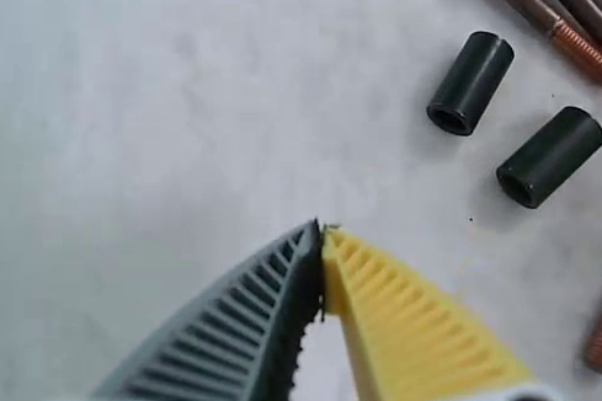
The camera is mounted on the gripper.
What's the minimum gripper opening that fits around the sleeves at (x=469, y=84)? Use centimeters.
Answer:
Around 1.7 cm
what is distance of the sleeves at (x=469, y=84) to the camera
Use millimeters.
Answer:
Around 184 mm
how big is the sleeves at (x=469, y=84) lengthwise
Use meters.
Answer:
Around 0.037 m
